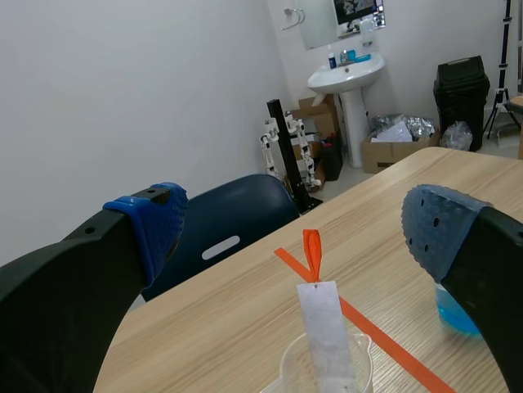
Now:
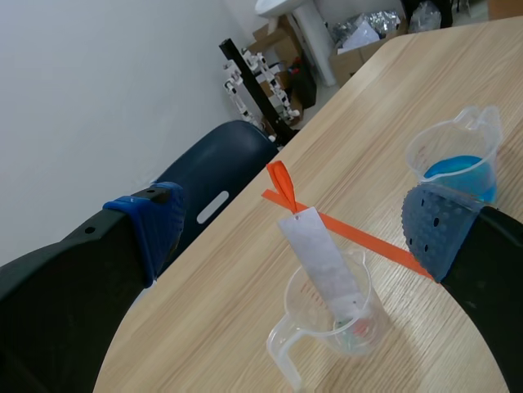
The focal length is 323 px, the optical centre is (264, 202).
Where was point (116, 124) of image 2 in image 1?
[153, 143]
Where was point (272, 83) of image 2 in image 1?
[304, 149]
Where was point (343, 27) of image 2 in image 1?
[381, 120]
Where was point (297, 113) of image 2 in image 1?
[319, 183]
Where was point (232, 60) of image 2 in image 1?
[274, 119]
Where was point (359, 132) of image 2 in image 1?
[381, 221]
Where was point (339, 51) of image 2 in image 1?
[372, 139]
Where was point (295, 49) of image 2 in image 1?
[333, 126]
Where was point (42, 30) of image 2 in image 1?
[122, 46]
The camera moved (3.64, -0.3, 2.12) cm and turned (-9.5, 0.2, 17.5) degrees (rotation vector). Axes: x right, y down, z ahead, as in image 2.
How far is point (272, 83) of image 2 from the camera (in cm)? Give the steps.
Same point in image 1: (304, 149)
Lens distortion: small
With the camera's turn undone = (304, 149) rotated by (9.5, -0.2, -17.5) degrees = (278, 83)
Parallax in x = 278 - 272 = 6 px, too small to triangulate
Depth ~ 208.2 cm
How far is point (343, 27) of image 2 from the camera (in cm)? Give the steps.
Same point in image 1: (381, 120)
Lens distortion: small
With the camera's turn undone = (381, 120) rotated by (9.5, -0.2, -17.5) degrees = (347, 27)
Parallax in x = 347 - 343 = 4 px, too small to triangulate
Depth ~ 224.4 cm
